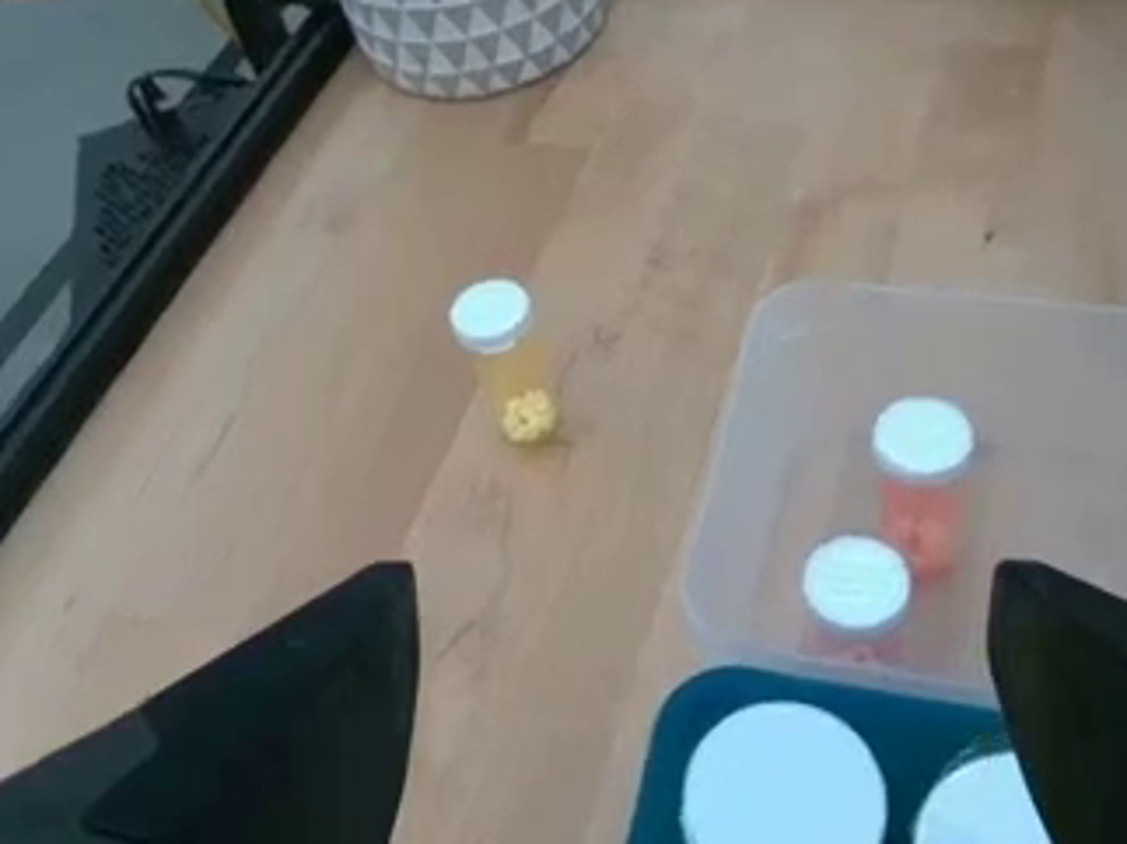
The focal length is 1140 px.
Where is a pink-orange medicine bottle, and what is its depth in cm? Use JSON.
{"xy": [922, 432], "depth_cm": 30.8}
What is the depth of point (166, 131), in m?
1.075
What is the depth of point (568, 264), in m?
0.467
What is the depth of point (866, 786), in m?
0.248
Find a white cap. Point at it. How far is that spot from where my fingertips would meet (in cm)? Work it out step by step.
Where the fingertips would meet: pixel (712, 618), depth ≈ 11.0 cm
White cap: pixel (782, 775), depth ≈ 25.3 cm
Forward = object depth - fingertip depth = 25.3 - 11.0 = 14.3 cm
Right of the fingertips ≈ 2.9 cm
Down from the fingertips ≈ 6.0 cm
Total distance = √(forward² + right² + down²) = √(14.3² + 2.9² + 6.0²) = 15.8 cm
